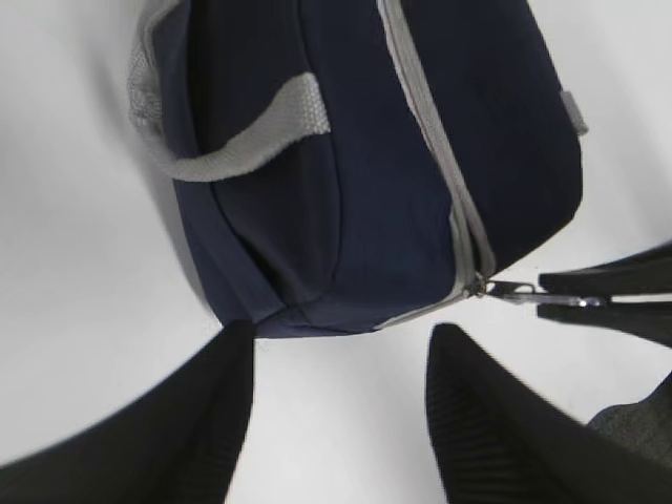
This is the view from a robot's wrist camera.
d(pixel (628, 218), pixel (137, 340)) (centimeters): 44
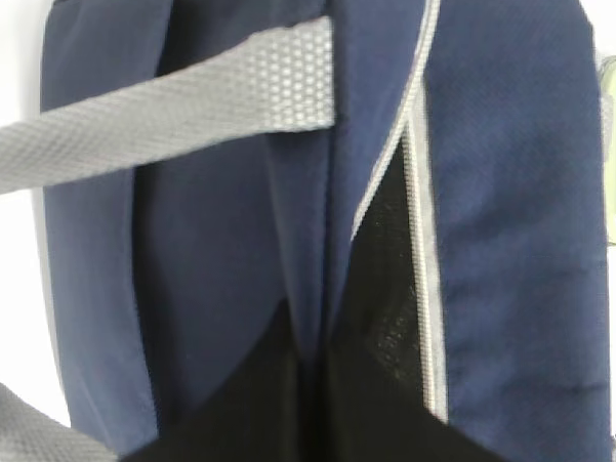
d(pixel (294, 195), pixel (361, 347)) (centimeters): 3
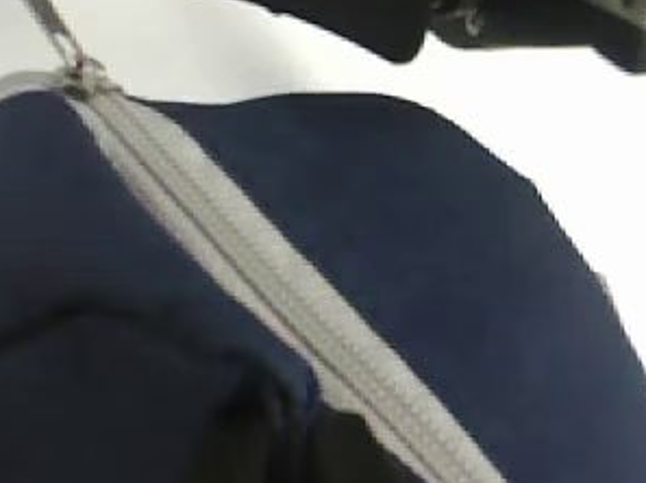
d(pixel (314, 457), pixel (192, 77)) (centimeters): 38
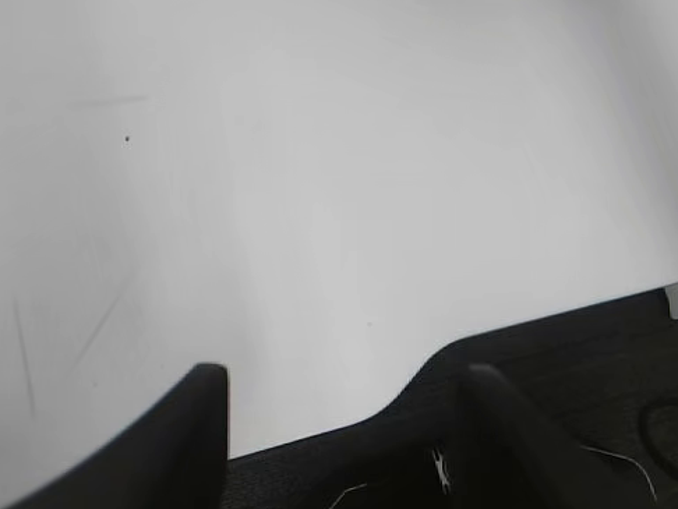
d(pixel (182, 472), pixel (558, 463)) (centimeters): 5
